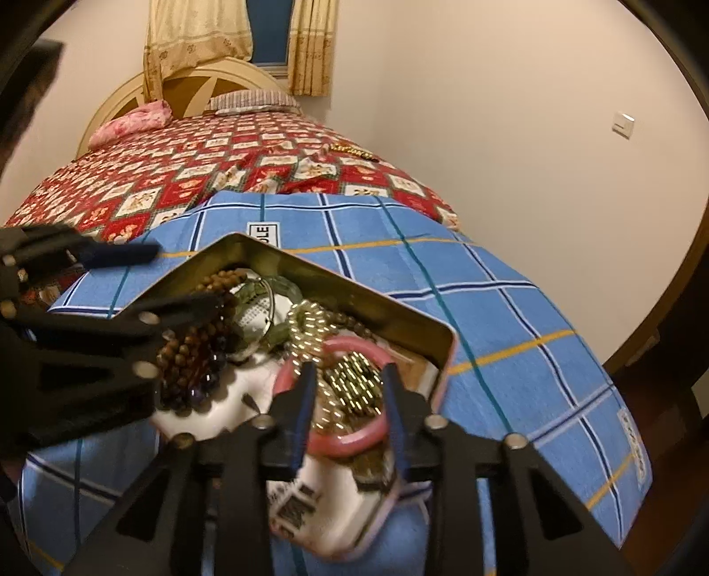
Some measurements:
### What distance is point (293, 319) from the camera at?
18.6 cm.

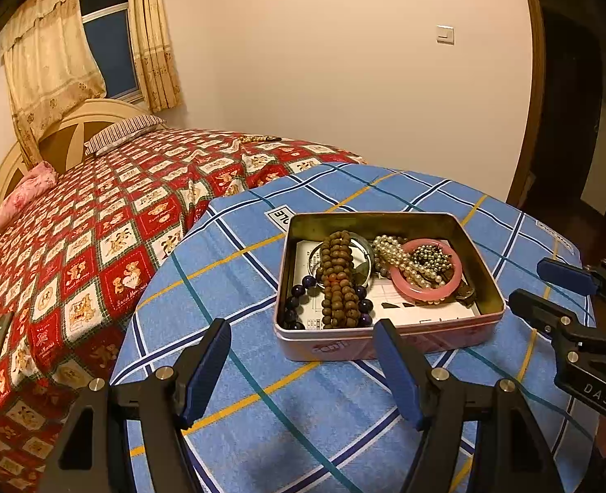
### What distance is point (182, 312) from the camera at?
23.4 cm.

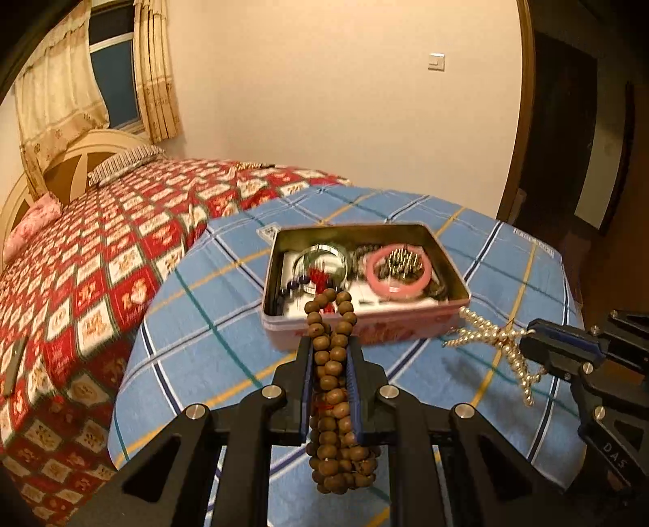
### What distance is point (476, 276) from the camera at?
29.3 cm.

